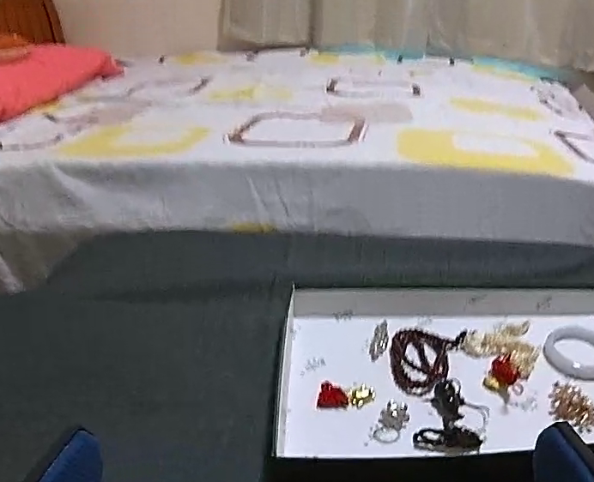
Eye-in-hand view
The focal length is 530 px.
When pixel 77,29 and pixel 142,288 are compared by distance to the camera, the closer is pixel 142,288.
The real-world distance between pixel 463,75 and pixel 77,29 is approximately 1646 mm.
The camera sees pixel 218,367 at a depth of 430 mm.
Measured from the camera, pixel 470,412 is 371 mm away.
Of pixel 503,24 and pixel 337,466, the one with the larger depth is pixel 503,24.
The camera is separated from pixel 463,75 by 1536 mm.
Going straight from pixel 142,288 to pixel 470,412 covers 367 mm.
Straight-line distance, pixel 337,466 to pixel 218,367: 164 mm.
